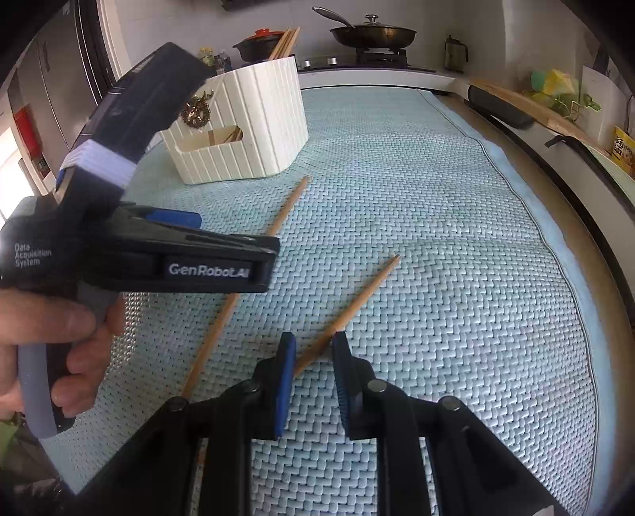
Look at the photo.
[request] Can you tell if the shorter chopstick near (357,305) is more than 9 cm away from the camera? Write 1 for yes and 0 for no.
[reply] 1
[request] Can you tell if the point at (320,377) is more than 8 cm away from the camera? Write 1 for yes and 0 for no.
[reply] 1
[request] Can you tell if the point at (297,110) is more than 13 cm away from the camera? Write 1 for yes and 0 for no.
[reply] 1
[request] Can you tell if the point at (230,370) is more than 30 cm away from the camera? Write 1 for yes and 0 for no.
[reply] 0
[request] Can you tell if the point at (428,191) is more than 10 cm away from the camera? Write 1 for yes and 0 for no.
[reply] 1
